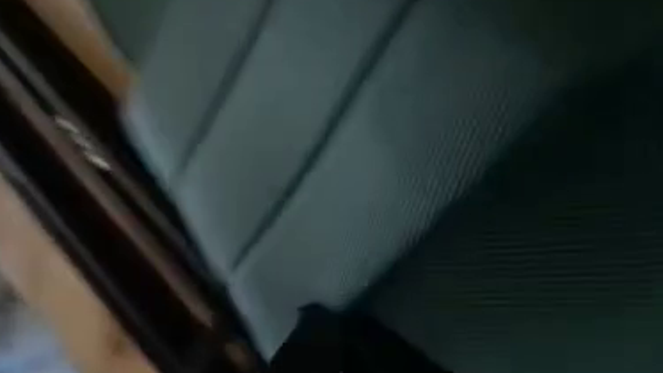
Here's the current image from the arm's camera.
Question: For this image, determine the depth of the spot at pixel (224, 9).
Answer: ~16.1 centimeters

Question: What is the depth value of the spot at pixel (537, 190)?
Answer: ~12.6 centimeters

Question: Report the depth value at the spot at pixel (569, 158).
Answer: ~12.2 centimeters

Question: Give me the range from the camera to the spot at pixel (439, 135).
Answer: ~13.1 centimeters

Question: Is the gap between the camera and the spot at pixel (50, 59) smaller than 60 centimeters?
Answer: yes

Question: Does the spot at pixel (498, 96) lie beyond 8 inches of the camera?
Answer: no

